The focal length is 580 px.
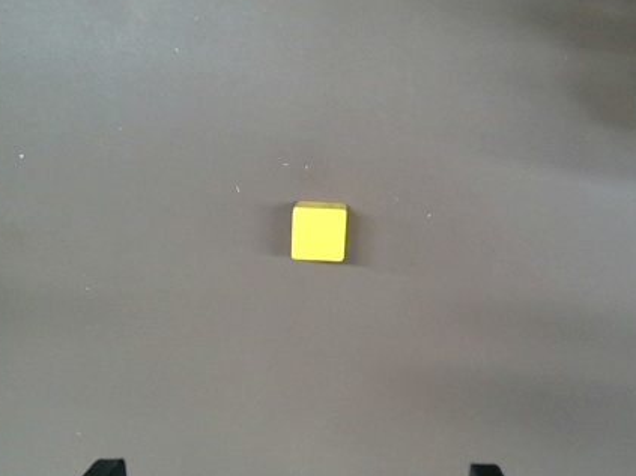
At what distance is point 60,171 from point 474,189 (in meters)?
0.415

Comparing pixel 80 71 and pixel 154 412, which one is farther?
pixel 154 412

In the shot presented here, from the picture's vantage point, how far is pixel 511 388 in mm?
611

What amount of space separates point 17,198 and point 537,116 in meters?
0.527

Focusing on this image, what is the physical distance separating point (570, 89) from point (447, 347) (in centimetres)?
28.5

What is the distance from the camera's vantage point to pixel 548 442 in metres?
0.619

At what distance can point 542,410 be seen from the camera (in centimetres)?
61.3

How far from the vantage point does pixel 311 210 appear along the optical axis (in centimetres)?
53.9

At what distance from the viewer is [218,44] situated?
56.6 cm

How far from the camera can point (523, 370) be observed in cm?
60.6

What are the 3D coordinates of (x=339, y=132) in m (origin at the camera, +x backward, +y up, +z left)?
(-0.575, 0.102, -0.021)

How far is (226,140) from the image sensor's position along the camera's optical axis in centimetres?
58.3

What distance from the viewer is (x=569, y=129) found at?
560 mm

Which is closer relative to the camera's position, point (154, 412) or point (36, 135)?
point (36, 135)

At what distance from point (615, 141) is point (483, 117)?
0.132 metres

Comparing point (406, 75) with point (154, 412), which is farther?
point (154, 412)

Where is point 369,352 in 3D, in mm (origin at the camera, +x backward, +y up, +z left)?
(-613, -122, -55)

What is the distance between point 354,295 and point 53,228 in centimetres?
31.7

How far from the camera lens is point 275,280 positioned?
605mm

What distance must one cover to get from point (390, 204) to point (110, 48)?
1.015 feet

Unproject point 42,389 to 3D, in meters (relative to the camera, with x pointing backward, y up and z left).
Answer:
(-0.644, -0.168, 0.303)
